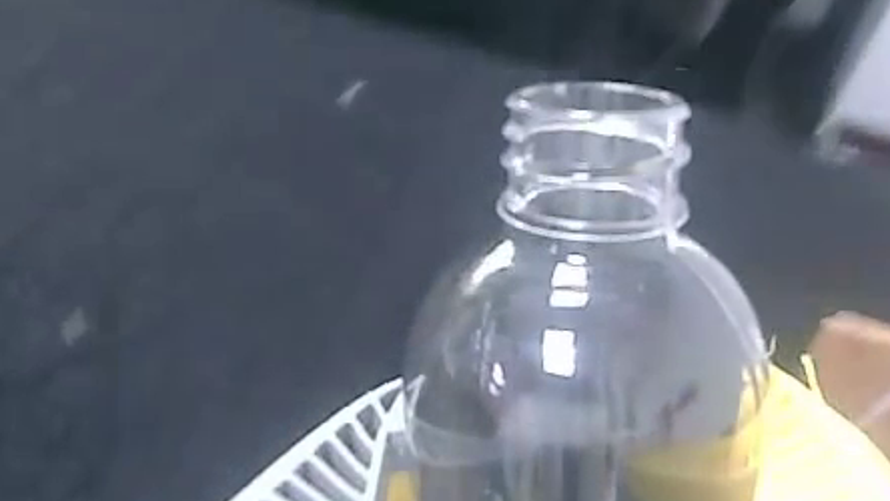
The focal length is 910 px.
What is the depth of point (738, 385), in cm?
10.3
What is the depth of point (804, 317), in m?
0.339
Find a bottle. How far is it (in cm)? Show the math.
Position in the image: (586, 361)
Endpoints: (407, 412), (756, 412)
Size in pixels = 756 − 407 = 349 px
Real size ≈ 4.0 cm
Distance = focal length × real size / size in pixels = 910 × 4.0 / 349 = 10.4 cm
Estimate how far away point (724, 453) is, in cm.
10.0
